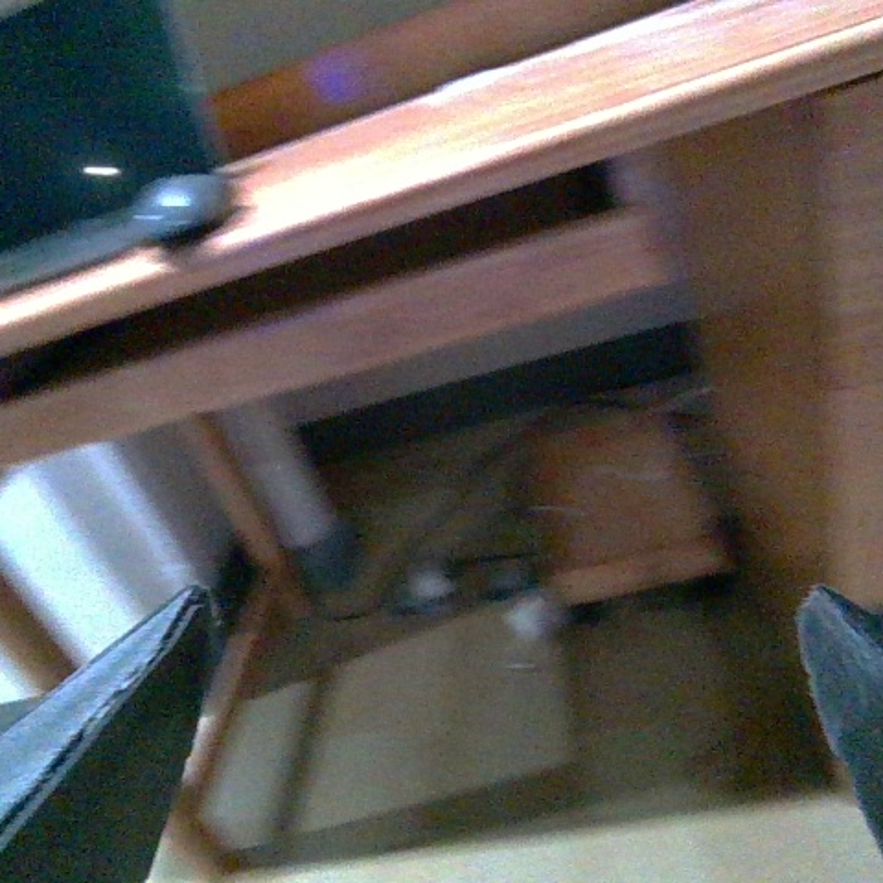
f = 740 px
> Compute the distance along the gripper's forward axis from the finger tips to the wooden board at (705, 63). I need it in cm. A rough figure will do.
around 37cm
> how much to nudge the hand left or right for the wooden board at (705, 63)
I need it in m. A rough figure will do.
right: 0.13m
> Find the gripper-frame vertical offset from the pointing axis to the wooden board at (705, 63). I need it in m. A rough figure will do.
up: 0.05m
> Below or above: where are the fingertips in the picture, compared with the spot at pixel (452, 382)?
below
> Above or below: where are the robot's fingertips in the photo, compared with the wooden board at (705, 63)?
below
